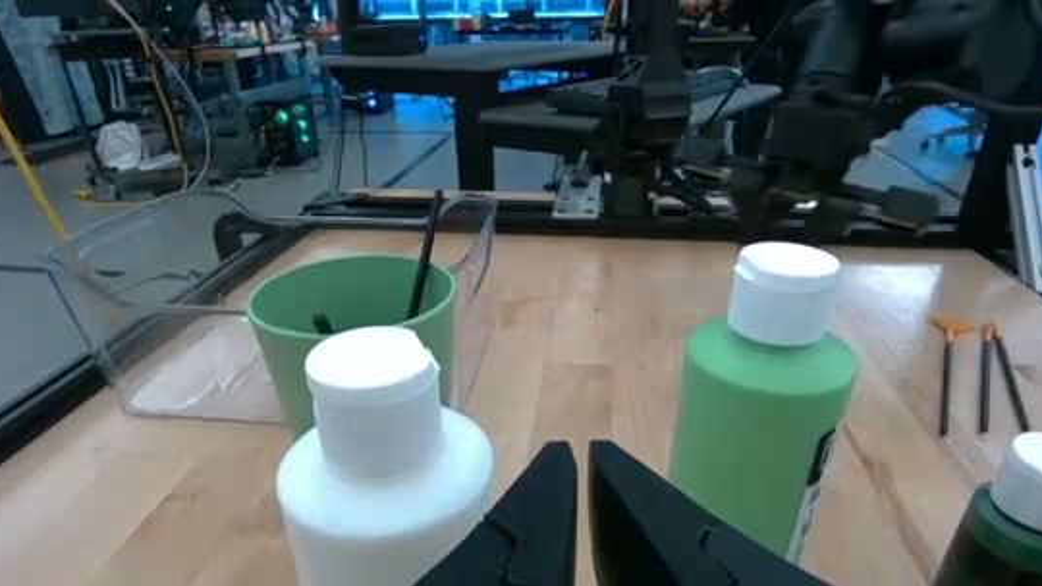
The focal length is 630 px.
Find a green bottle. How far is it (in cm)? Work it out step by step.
Position in the image: (770, 369)
Edge pixels: (684, 366), (841, 416)
Apparent size = √((841 - 684)² + (416 - 366)²) = 165 px
True size ≈ 4.5 cm
Distance = focal length · true size / apparent size = 630 · 4.5 / 165 = 17.2 cm
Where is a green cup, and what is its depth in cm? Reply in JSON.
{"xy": [354, 290], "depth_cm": 29.6}
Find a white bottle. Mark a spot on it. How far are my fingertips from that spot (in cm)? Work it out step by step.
Where the fingertips would meet: at (574, 463), depth ≈ 11.0 cm
White bottle: at (384, 479), depth ≈ 13.2 cm
Ahead = object depth - fingertip depth = 13.2 - 11.0 = 2.2 cm
Right of the fingertips ≈ -3.8 cm
Down from the fingertips ≈ 0.8 cm
Distance = √(ahead² + right² + down²) = √(2.2² + (-3.8)² + 0.8²) = 4.5 cm
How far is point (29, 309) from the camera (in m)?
2.424
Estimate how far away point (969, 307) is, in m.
0.518
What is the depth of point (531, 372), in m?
0.439
